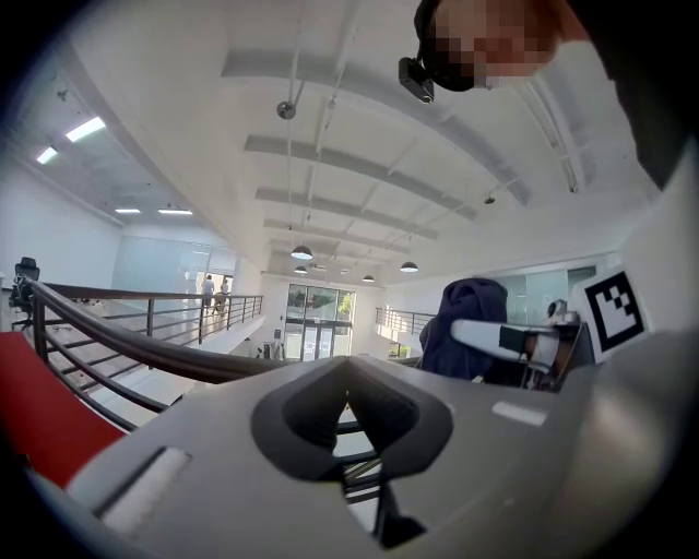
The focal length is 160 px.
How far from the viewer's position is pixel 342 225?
12.780ft

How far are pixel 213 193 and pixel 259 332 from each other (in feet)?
15.872

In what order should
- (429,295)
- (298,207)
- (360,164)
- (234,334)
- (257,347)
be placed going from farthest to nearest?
(257,347) > (429,295) > (298,207) > (234,334) > (360,164)

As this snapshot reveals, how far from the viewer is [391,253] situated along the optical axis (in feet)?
16.736

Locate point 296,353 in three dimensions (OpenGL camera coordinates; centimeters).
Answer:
(-177.4, -271.6, -552.3)

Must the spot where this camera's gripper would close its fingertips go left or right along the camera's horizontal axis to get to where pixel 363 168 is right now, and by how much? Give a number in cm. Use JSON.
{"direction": "right", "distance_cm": 24.2}

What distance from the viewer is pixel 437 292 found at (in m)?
3.814

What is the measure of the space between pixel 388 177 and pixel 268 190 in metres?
2.209

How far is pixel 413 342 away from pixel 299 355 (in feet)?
12.811

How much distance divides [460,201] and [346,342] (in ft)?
18.240

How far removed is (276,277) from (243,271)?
202.2 centimetres

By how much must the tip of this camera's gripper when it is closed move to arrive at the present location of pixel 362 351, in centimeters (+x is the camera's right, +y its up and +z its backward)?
(58.7, -264.9, -567.4)

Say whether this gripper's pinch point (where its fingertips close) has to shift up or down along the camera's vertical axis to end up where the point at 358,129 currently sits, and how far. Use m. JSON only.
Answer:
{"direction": "up", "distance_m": 1.813}

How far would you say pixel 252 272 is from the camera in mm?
4280

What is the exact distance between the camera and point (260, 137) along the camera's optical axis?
5.392ft

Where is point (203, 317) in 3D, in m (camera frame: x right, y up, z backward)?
(-1.916, -0.531, -1.801)

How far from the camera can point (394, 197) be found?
9.198 feet

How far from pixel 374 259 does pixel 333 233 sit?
1953 millimetres

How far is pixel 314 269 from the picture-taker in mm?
5274

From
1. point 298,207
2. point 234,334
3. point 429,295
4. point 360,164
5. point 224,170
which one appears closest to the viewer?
point 224,170

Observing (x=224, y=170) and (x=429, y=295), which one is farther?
(x=429, y=295)

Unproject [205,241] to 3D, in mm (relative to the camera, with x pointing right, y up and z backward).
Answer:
(-3248, 839, -3132)

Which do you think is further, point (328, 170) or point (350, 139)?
point (328, 170)

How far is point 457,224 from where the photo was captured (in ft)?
10.581

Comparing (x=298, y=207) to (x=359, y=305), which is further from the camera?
(x=359, y=305)

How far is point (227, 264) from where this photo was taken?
3.539m

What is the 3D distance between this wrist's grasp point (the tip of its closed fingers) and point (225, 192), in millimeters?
2620
